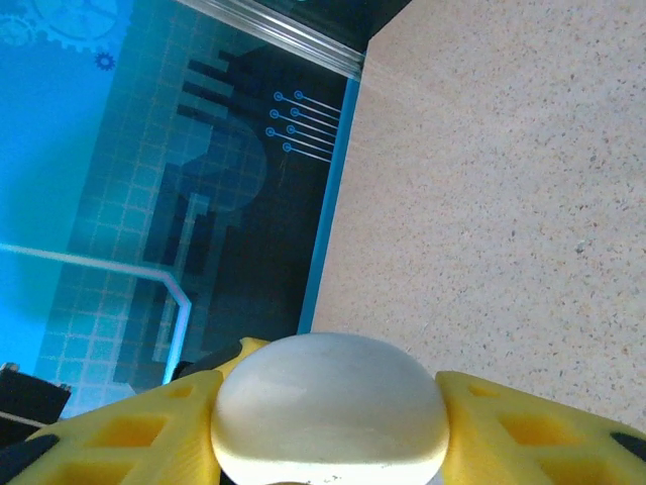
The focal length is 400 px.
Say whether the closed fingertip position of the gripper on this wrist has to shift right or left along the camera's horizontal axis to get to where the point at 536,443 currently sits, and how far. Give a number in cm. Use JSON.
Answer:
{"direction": "right", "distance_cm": 3.6}

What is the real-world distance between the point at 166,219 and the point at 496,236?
0.540m

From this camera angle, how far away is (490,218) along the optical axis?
0.385 m

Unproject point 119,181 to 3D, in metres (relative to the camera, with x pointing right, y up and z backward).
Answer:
(-0.343, 0.109, -0.657)

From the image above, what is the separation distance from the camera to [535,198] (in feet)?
1.126

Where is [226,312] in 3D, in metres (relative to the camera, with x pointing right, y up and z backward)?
(-0.179, -0.121, -0.724)

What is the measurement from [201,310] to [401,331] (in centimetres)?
39.1

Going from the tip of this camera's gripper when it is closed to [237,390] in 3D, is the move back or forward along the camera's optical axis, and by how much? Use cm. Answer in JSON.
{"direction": "back", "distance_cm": 1.8}

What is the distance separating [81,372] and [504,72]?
72.5 cm

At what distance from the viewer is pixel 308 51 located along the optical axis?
788 mm

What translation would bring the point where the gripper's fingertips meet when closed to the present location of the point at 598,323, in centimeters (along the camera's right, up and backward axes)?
(19.0, -1.9, -18.0)

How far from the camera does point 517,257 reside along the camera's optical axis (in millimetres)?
346

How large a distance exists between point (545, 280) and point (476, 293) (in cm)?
7.2

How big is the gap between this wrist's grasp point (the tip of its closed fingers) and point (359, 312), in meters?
0.475

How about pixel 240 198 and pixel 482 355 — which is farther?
pixel 240 198

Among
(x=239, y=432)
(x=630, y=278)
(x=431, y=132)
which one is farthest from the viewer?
(x=431, y=132)

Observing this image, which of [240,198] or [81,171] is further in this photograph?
[240,198]

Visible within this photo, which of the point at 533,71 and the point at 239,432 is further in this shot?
the point at 533,71

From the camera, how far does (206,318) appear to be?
2.325 feet

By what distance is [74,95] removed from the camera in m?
0.632

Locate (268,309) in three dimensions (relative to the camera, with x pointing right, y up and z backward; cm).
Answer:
(-10.6, -12.0, -75.6)

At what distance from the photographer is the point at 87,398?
0.626 metres

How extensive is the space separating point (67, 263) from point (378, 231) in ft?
1.611

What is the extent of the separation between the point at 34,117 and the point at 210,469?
72.2 centimetres

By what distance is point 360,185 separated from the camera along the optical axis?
65.4cm

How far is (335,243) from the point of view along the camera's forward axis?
27.12 inches

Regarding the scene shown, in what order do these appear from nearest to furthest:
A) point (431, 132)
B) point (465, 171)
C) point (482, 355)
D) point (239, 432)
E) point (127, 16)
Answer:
point (239, 432) → point (482, 355) → point (465, 171) → point (431, 132) → point (127, 16)
